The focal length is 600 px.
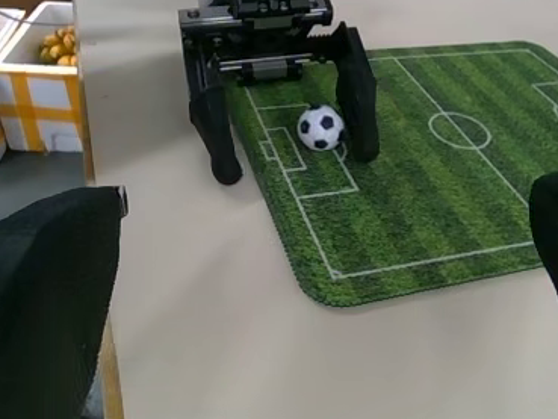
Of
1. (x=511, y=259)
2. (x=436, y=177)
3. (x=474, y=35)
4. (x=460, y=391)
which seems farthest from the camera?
(x=474, y=35)

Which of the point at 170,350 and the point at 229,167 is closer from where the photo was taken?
the point at 170,350

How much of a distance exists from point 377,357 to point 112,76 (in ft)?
0.74

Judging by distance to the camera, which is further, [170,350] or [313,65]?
[313,65]

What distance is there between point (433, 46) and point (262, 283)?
9.48 inches

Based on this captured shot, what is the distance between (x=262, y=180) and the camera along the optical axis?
27.1 cm

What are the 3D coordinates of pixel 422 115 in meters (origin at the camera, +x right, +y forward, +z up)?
(0.079, 0.320, 0.052)

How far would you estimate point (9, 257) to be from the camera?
70 millimetres

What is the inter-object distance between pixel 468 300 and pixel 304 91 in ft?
0.53

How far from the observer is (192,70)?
286 millimetres

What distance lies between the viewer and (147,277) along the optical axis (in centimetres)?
22.5

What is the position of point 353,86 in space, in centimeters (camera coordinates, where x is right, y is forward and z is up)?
(3.7, 28.9, 6.1)

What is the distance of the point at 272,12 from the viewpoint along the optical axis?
0.28 meters

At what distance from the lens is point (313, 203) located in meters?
0.26

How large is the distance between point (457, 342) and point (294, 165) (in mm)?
114

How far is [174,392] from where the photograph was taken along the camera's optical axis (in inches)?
7.45

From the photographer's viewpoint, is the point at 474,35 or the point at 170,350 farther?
the point at 474,35

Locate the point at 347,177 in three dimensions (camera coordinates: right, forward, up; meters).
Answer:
(0.032, 0.276, 0.015)

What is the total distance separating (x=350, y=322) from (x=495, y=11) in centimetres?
33.6

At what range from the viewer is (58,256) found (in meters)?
0.08

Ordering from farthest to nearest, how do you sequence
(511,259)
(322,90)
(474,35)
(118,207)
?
(474,35)
(322,90)
(511,259)
(118,207)

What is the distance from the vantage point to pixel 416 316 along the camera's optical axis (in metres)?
0.22

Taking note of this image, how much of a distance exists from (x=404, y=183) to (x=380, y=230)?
0.04 metres
